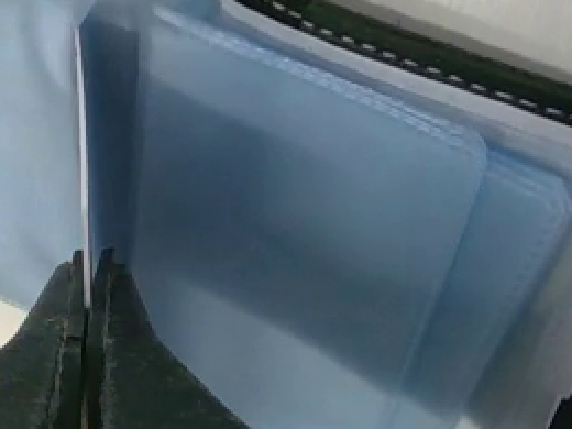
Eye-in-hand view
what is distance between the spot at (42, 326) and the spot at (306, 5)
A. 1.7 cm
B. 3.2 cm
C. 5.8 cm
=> C
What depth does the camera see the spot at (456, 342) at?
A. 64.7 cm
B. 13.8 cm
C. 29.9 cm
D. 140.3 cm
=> B
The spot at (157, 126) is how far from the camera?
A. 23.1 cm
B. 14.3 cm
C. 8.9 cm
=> B
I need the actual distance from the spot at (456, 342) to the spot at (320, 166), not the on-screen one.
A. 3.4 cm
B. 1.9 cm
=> A
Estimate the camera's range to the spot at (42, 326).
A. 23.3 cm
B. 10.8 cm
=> B
